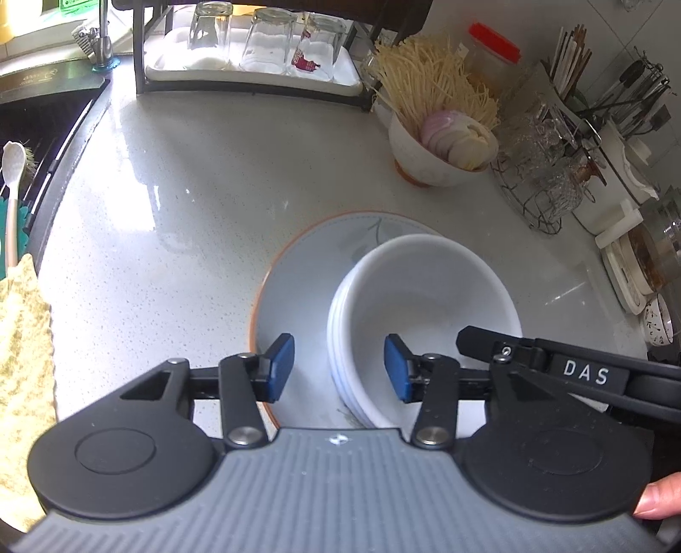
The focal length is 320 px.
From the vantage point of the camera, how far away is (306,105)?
1.138ft

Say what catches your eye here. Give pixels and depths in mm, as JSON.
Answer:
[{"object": "orange-rimmed plate", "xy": [307, 272], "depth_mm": 200}, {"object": "stacked white bowls", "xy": [425, 314], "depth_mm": 198}]

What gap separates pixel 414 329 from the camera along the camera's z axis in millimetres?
197

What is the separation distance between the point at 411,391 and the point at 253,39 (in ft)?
1.367

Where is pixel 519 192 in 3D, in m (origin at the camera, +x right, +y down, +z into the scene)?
(0.255, -0.108, 0.398)

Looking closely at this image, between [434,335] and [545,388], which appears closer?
[545,388]

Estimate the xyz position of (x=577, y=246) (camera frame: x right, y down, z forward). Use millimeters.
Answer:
(415, -38, 447)

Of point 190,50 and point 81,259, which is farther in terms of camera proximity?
point 190,50

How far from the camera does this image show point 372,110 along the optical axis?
0.387 metres

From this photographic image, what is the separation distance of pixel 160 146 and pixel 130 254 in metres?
0.117

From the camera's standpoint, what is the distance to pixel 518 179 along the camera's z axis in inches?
15.17

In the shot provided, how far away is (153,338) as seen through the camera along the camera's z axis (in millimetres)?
184

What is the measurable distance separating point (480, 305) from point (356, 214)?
0.104 meters

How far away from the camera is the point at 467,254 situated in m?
0.181

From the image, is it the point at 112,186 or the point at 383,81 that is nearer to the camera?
the point at 112,186

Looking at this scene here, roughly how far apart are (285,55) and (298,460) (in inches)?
17.01

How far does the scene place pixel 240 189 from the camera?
0.262 m

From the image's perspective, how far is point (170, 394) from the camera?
0.233ft
